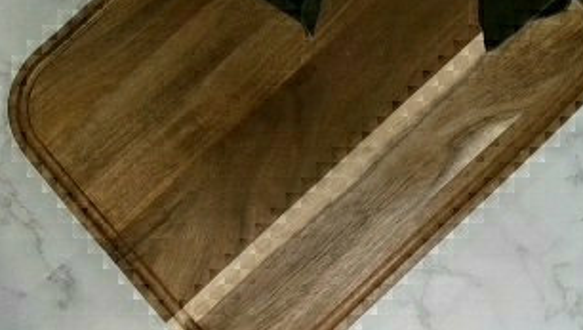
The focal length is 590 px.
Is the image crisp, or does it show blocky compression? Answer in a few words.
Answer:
It shows blocky compression.
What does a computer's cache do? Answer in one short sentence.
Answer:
It keeps frequently used data close at hand so it can be reached faster.
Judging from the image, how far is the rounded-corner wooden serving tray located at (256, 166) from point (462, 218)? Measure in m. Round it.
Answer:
0.15 metres.
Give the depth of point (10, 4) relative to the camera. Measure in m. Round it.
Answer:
0.48 metres.
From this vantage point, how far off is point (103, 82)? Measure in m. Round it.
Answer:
0.45 metres.
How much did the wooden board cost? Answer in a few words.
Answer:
Can't tell from the photo.
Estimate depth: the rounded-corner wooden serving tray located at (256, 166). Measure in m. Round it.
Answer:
0.43 metres.
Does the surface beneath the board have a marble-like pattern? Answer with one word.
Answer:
Yes
